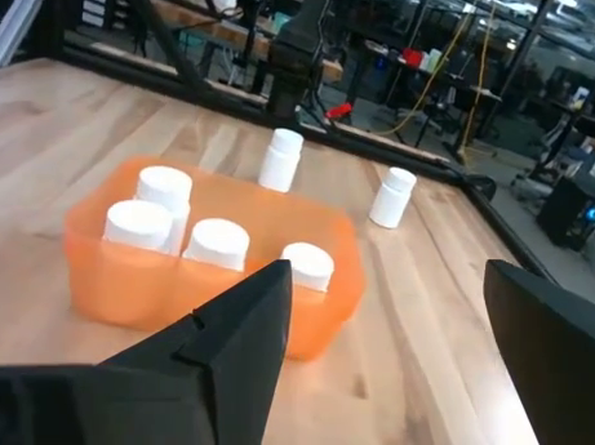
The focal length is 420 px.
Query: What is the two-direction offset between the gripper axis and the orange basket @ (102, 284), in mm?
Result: You'd move 158 millimeters to the left and 69 millimeters down.
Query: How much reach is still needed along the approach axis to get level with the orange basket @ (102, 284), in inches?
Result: Something like 4.5 inches.
